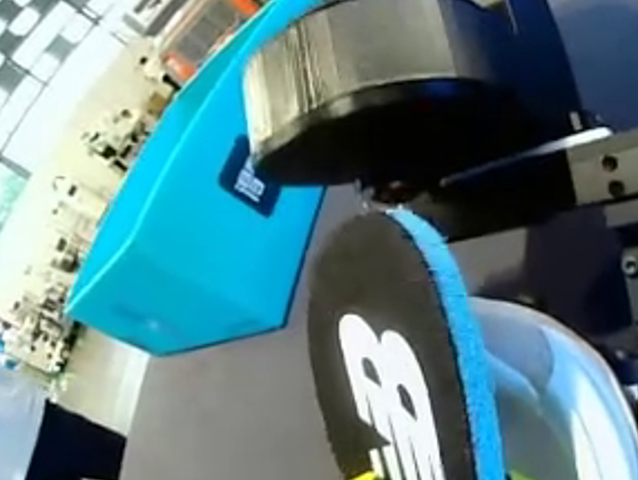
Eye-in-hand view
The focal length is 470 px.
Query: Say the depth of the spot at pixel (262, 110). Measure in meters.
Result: 0.103
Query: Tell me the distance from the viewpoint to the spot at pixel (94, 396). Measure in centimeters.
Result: 411.0
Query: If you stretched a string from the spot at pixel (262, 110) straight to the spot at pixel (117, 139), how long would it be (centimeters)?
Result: 815.2
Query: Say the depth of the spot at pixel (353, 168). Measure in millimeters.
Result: 116
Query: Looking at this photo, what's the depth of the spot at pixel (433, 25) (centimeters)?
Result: 8.9
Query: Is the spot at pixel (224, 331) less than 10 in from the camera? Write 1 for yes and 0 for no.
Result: 0
